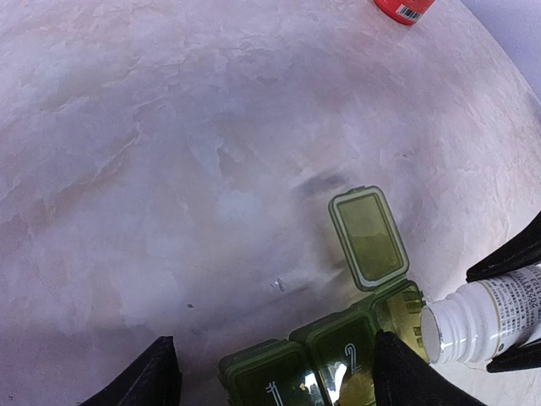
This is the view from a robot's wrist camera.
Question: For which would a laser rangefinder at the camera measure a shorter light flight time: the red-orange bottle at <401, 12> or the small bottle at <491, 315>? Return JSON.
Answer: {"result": "the small bottle"}

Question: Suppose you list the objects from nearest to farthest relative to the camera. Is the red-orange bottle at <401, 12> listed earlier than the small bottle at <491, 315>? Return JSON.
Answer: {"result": "no"}

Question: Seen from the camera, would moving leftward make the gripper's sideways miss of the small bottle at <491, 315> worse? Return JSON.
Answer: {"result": "yes"}

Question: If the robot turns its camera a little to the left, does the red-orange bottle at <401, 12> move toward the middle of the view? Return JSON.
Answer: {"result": "no"}

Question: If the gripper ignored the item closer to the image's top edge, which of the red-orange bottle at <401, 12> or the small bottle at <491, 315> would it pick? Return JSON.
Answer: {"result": "the small bottle"}

